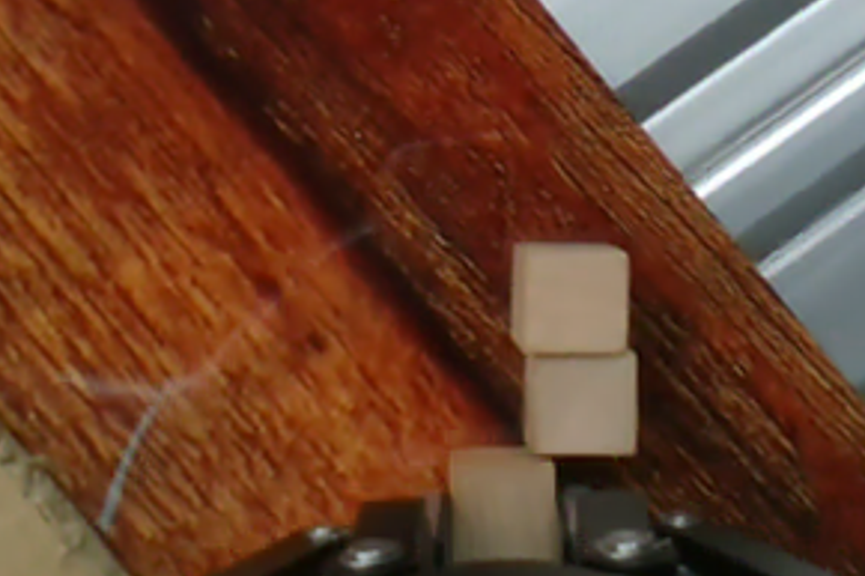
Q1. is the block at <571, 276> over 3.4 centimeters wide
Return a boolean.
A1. False

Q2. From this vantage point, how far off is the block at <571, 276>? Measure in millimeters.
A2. Roughly 256 millimeters.

